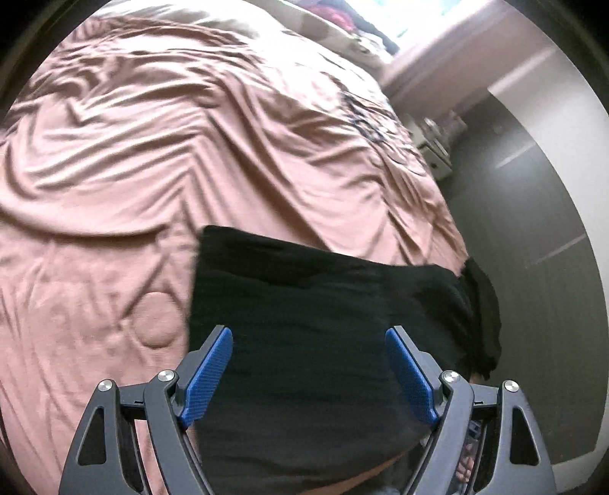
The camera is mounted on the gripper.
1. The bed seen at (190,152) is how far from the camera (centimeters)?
around 25.9 centimetres
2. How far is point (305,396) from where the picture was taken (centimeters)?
around 21.2 centimetres
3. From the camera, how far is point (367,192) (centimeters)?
around 42.7 centimetres
